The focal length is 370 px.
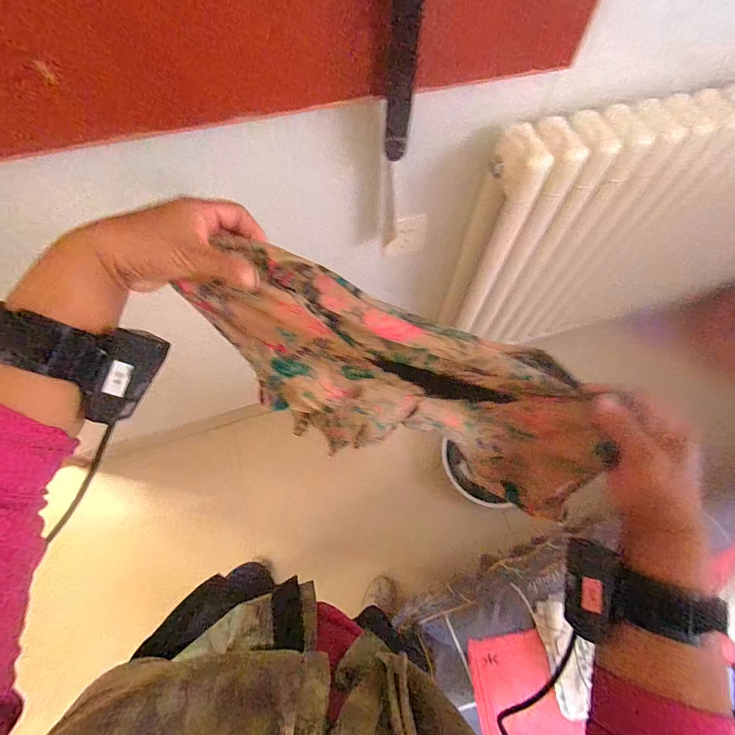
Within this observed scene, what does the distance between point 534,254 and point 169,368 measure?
1096mm

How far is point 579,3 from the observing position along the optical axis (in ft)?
1.43

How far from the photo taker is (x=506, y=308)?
2.999ft

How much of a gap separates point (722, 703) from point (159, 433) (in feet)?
4.38

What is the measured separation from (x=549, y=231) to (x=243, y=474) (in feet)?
3.80

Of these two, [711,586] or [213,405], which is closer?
[711,586]

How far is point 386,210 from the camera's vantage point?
0.63m

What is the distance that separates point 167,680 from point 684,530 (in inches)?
14.41

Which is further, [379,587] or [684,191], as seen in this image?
[379,587]

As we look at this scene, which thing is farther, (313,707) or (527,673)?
(527,673)

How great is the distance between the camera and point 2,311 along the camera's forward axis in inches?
9.68

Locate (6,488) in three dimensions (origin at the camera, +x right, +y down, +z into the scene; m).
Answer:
(-0.230, 0.077, 0.248)

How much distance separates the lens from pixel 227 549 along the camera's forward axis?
4.047 ft

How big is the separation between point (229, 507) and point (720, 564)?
51.91 inches

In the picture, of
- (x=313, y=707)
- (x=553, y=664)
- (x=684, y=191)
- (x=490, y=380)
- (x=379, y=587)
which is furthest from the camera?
(x=379, y=587)

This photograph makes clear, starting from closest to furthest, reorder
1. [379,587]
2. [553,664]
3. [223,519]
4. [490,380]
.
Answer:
[490,380]
[553,664]
[379,587]
[223,519]

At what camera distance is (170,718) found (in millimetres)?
202

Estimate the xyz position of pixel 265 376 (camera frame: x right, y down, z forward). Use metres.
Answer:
(-0.117, 0.011, 0.433)

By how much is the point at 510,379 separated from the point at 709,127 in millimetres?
611

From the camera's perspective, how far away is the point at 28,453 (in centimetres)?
25.8

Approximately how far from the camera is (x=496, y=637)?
66.4 cm

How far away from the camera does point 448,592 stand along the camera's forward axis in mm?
871

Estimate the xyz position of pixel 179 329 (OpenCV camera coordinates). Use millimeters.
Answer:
(-586, -119, 1187)
